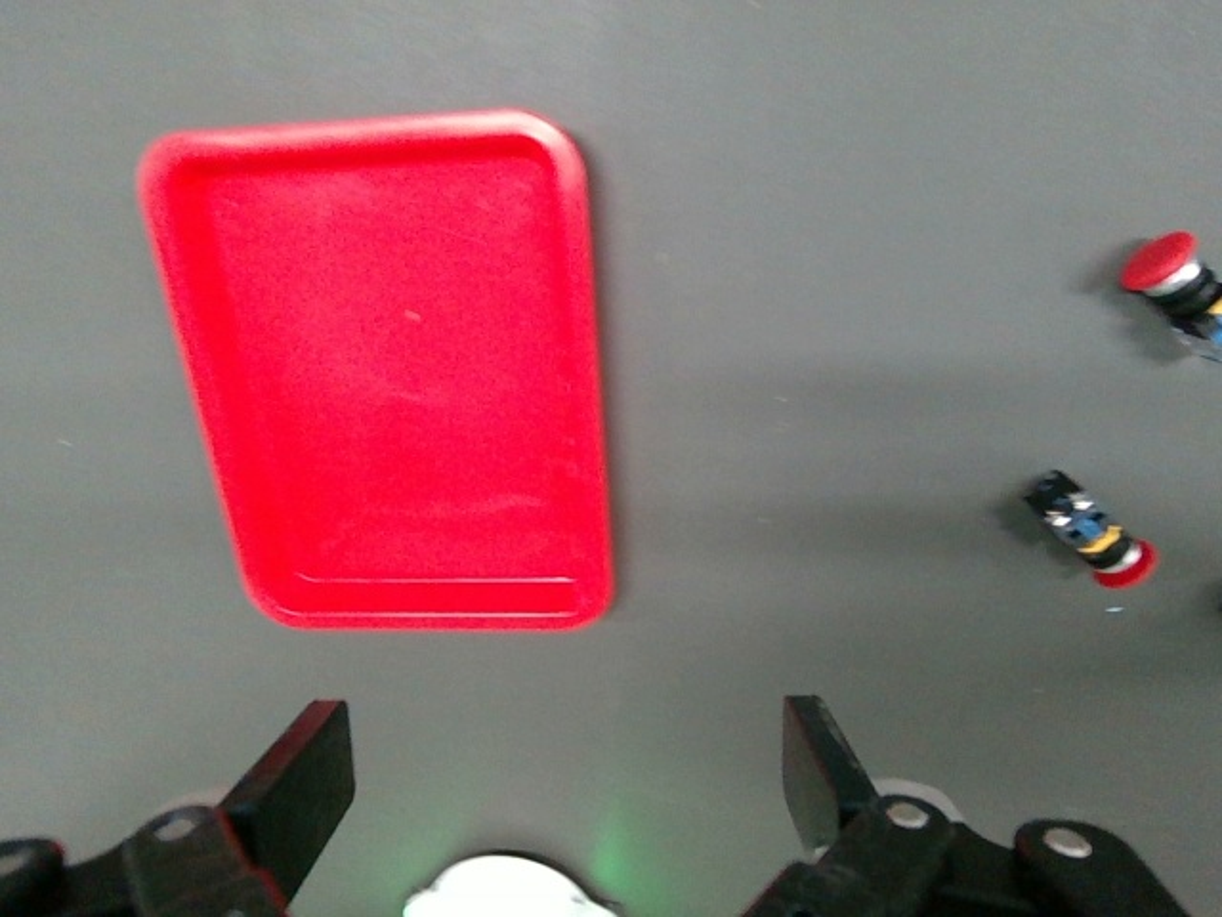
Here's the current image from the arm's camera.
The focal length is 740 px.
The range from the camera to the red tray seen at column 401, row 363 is 0.489 metres.
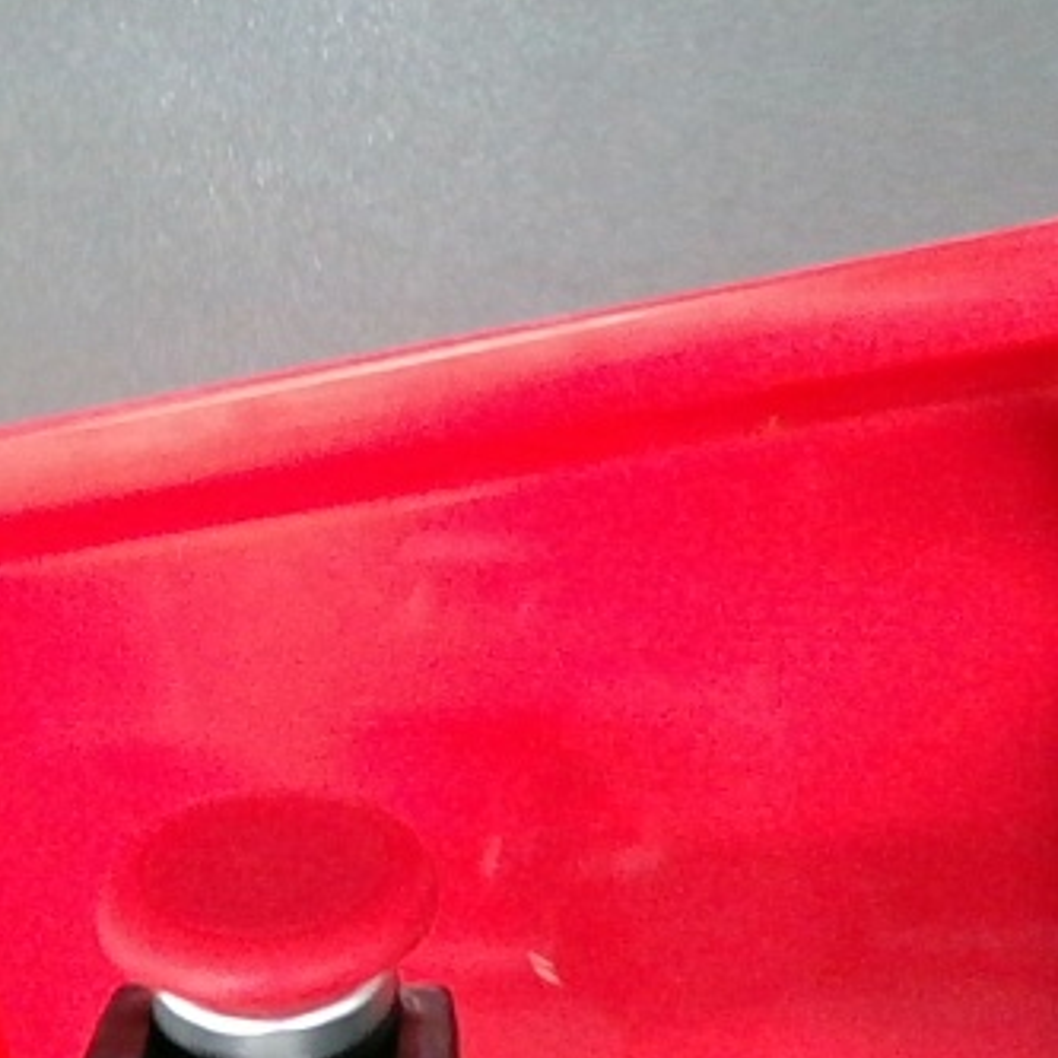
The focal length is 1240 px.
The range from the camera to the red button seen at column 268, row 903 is 0.139 metres.
